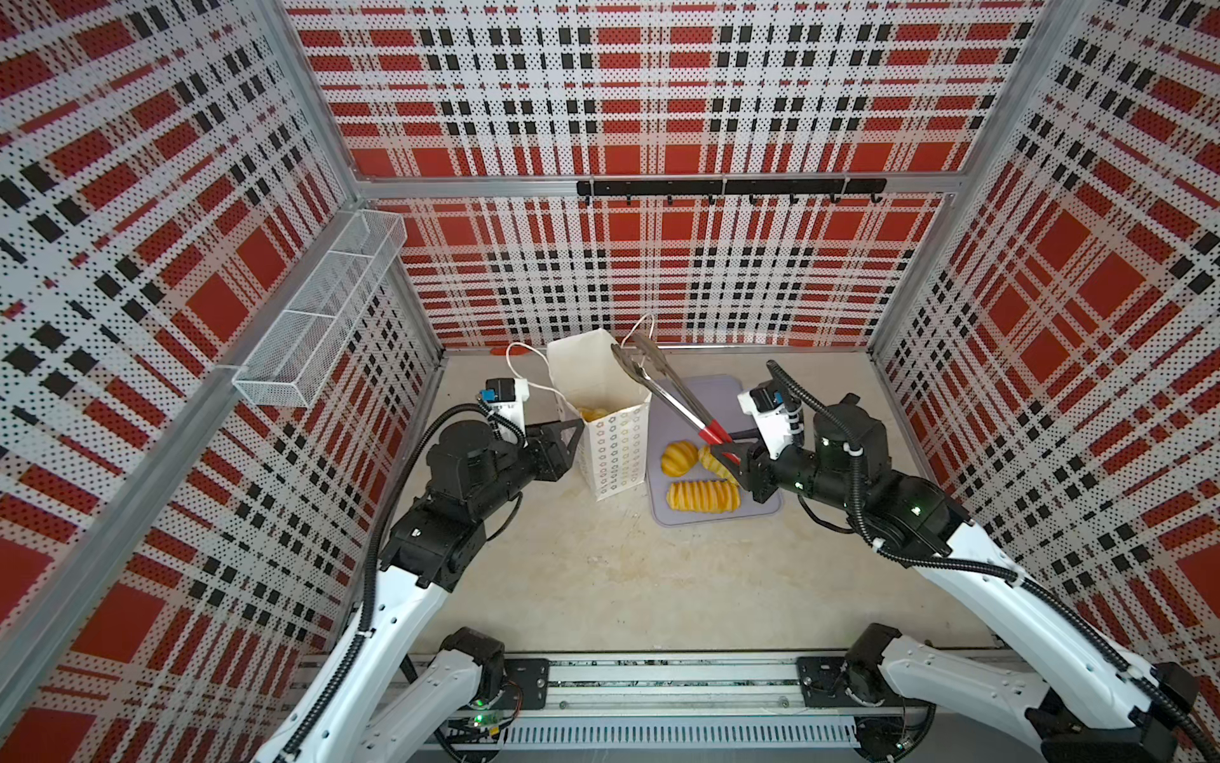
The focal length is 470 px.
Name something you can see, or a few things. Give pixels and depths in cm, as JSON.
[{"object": "aluminium base rail", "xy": [615, 701], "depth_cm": 74.1}, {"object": "white wire mesh basket", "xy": [288, 366], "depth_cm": 69.4}, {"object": "round striped bun", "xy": [678, 456], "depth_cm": 98.0}, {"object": "bottom ridged bread loaf", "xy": [687, 496], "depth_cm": 91.9}]
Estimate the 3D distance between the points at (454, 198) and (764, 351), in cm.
84.5
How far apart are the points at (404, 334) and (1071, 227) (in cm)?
130.5
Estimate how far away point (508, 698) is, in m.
0.731
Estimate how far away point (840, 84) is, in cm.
79.3
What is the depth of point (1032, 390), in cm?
78.3
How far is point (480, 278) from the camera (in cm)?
110.9
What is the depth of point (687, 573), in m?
0.869
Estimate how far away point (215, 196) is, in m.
0.630
